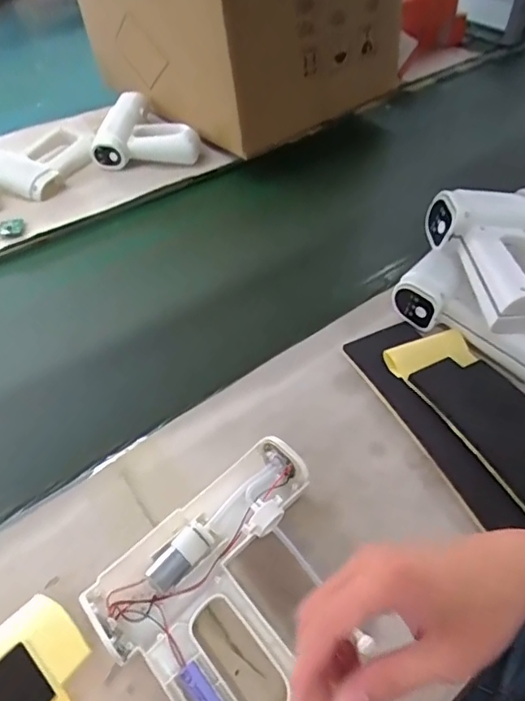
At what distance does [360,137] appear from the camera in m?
1.04

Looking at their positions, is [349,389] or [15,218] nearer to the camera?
[349,389]

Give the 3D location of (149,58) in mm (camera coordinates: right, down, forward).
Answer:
(-198, -511, 911)

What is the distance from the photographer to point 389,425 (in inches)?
21.27

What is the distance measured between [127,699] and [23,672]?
11.5cm

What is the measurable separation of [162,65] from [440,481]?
0.81m

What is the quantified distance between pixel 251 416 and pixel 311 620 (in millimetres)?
276

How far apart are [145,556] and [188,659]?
8.6cm

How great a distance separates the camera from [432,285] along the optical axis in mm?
587

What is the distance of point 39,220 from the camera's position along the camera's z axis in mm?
795

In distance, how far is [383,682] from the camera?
0.864 ft

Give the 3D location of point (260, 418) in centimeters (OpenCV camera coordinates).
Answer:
(-0.2, 7.1, 54.2)

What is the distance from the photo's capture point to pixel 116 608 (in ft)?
1.34

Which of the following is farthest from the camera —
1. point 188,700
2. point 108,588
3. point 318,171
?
point 318,171

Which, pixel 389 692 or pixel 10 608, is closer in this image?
pixel 389 692

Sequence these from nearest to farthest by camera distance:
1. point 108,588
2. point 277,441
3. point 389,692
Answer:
point 389,692 < point 108,588 < point 277,441

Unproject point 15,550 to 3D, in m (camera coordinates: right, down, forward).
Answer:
(-0.222, 0.179, 0.465)

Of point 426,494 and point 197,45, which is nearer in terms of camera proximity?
point 426,494

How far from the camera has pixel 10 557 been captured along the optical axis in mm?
461

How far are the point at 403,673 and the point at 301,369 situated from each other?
0.36m

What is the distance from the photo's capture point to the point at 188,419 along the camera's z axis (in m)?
0.54

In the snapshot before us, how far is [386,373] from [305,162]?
0.61 m

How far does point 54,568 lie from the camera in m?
0.46
